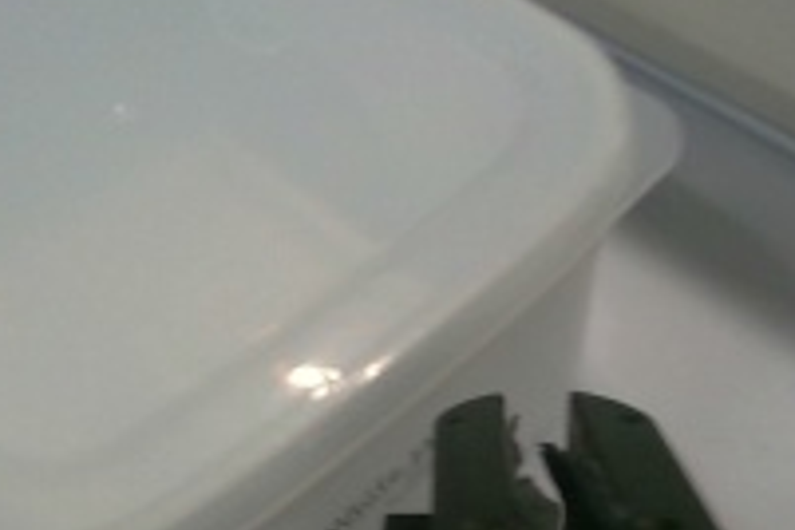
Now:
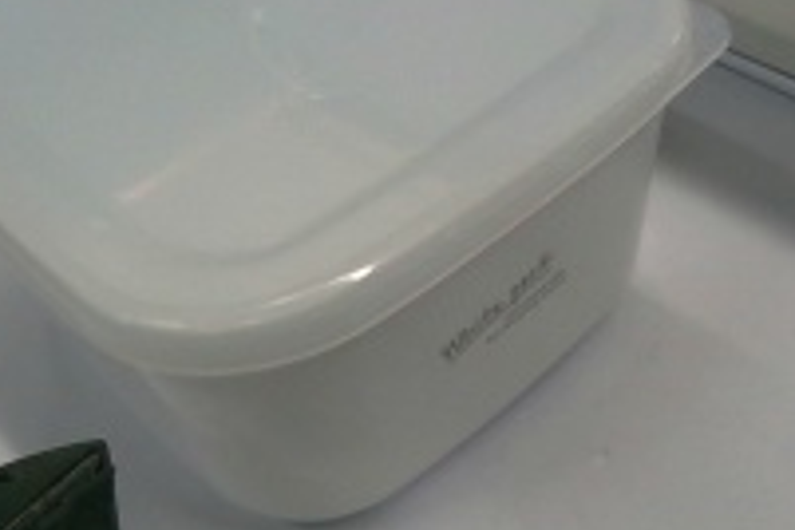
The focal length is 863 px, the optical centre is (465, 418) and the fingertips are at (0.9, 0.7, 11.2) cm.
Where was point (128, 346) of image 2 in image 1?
out of view
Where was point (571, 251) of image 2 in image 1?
[492, 385]
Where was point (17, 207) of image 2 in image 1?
out of view
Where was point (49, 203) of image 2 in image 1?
out of view
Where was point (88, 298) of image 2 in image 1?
out of view
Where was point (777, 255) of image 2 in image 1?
[743, 345]
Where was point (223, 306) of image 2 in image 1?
out of view
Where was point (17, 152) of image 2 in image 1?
out of view
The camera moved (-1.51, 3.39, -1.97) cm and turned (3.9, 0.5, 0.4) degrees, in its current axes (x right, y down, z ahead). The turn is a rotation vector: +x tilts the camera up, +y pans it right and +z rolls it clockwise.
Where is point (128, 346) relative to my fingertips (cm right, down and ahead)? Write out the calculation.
Match in image 1: out of view, so can't triangulate
Depth ≈ 11.2 cm
Right of the camera = (x − centre x) × depth ÷ focal length = (128 − 465) × 11.2 ÷ 863 = -4.4 cm
Down from the camera = (y − centre y) × depth ÷ focal length = (346 − 418) × 11.2 ÷ 863 = -0.9 cm
Offset = (right, down, depth) − fingertips = (-4.4, -0.9, 11.2) − (0.9, 0.7, 11.2) = (-5.3, -1.6, 0.0) cm
If I closed now, would that point be between the fingertips? no
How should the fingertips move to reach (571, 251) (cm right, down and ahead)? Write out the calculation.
Match in image 1: (492, 385)
Lens distortion: small
With the camera's turn undone = (492, 385) rotated by (-3.9, -0.5, -0.4) degrees = (484, 444)
Parallax in y = 444 − 251 = 193 px
Pixels from centre = 444 − 418 = 26 px
Depth = (focal length × move down − pixels from centre × move ahead) ÷ parallax = (863 × 3.39 − 26 × (-1.97)) ÷ 193 = (2925.57 − (-51.22)) ÷ 193 = 2976.79 ÷ 193 = 15.4 cm
Right of the camera = (x − centre x) × depth ÷ focal length = (571 − 465) × 15.4 ÷ 863 = 1.9 cm
Down from the camera = (y − centre y) × depth ÷ focal length = (251 − 418) × 15.4 ÷ 863 = -3.0 cm
Offset = (right, down, depth) − fingertips = (1.9, -3.0, 15.4) − (0.9, 0.7, 11.2) = (1.0, -3.7, 4.2) cm
If I closed now, would that point be between the fingertips? no
